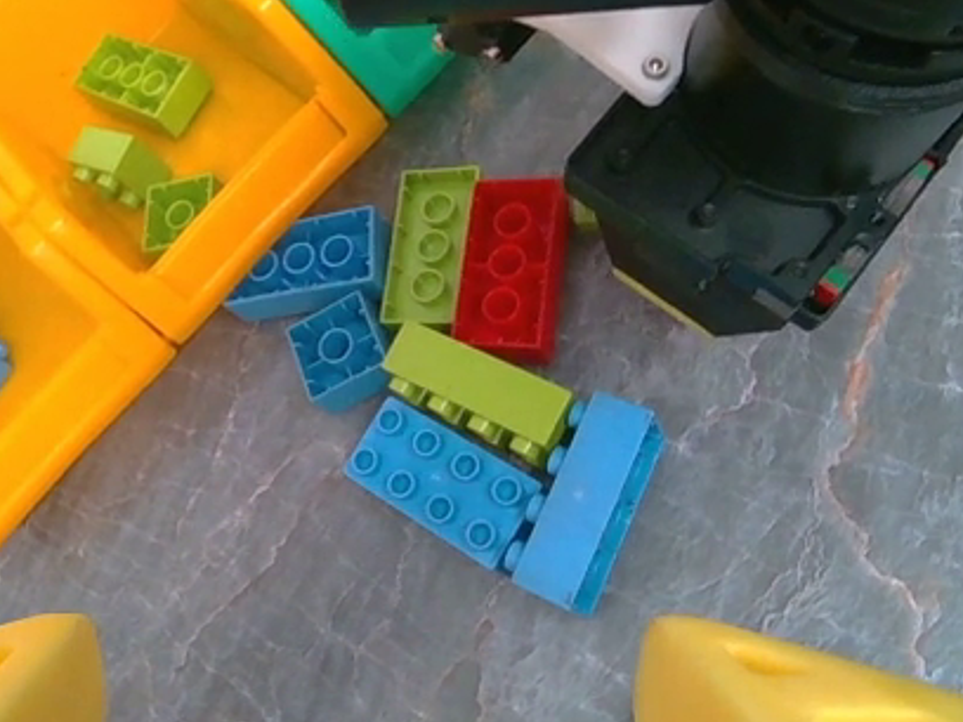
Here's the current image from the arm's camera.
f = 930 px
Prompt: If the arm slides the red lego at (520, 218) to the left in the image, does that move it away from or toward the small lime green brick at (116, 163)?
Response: Toward

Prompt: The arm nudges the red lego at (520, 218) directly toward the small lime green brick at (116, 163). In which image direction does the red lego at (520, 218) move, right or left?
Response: Left

